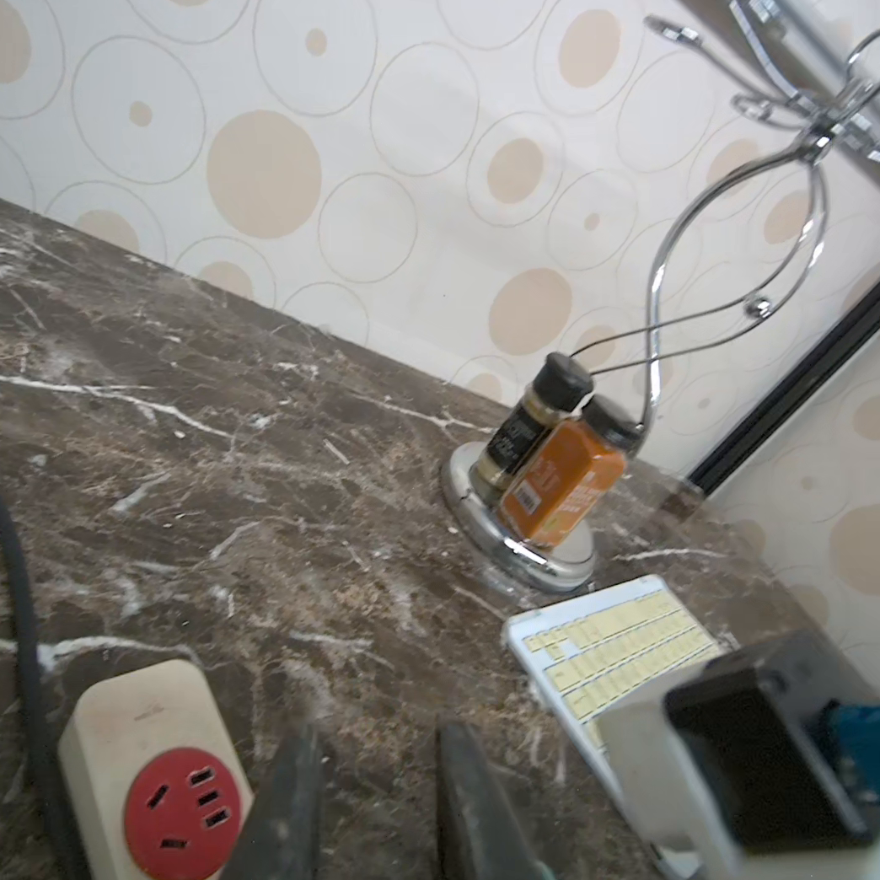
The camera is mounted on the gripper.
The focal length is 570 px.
How wide does the orange spice jar measure? In mm, please.

The orange spice jar has a width of 51 millimeters.

Let me know the length of the orange spice jar. In mm, please.

Physically, the orange spice jar is about 111 millimeters in length.

